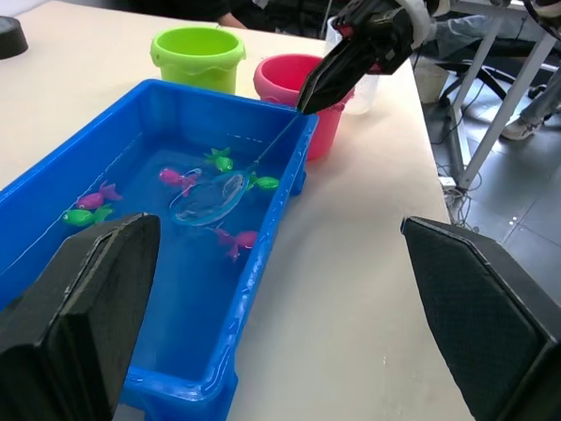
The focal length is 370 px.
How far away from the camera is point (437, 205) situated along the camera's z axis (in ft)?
1.21

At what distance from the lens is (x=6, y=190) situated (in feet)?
0.76

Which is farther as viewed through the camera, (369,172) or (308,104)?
(369,172)

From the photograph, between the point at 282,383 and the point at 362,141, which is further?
the point at 362,141

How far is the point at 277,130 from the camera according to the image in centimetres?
33.7

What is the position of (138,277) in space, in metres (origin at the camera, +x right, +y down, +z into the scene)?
(-0.031, 0.015, 0.080)

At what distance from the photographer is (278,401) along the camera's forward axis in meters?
0.21

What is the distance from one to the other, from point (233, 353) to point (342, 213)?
196 mm

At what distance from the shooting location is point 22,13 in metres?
0.69

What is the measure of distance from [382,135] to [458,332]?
42.0 centimetres

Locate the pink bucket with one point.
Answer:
(292, 79)

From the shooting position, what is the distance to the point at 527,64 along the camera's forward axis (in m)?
1.13

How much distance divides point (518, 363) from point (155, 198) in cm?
30.3

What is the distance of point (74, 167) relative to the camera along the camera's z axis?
0.917ft

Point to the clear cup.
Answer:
[364,90]

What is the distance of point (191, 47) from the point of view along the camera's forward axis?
459mm

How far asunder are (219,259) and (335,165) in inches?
7.38

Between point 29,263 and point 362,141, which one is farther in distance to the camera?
point 362,141

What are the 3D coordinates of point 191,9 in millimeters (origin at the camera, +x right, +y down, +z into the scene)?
(-218, -491, 882)
